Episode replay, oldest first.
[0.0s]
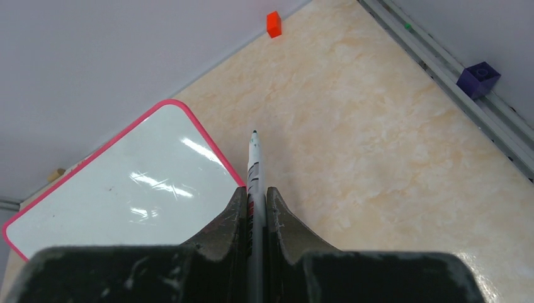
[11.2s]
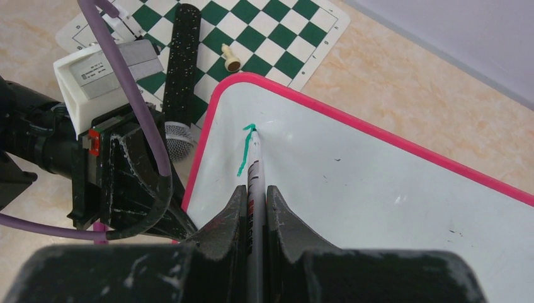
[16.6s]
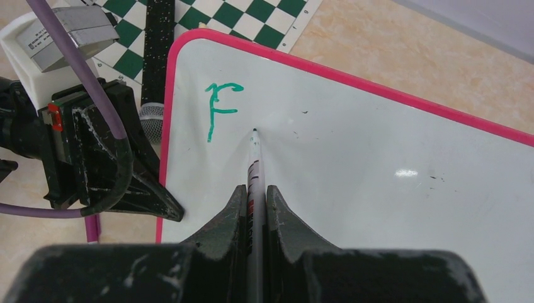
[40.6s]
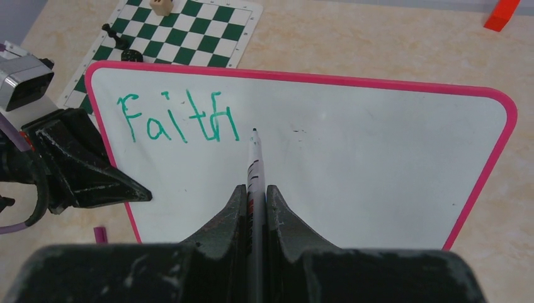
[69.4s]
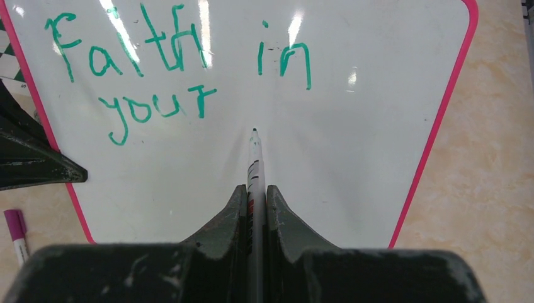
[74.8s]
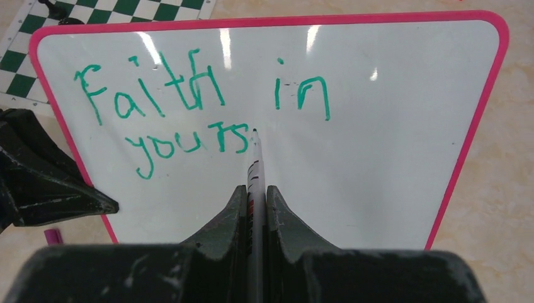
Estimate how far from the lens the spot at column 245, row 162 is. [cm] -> The depth is 24.5 centimetres.
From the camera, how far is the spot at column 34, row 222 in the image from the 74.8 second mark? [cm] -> I'd estimate 25.7 centimetres.
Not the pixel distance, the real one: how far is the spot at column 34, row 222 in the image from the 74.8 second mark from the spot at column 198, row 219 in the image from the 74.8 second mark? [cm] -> I get 15.4 centimetres.
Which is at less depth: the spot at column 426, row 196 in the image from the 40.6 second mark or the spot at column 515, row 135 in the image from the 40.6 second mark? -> The spot at column 426, row 196 in the image from the 40.6 second mark is the nearer one.
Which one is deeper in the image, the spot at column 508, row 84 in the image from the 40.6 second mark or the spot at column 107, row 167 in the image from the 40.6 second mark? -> The farther one is the spot at column 508, row 84 in the image from the 40.6 second mark.
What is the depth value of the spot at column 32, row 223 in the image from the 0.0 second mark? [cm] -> The depth is 36.9 centimetres.
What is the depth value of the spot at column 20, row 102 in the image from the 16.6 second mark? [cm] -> Estimated at 21.0 centimetres.
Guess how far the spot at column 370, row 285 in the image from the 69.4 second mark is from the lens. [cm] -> Close to 3.1 centimetres.
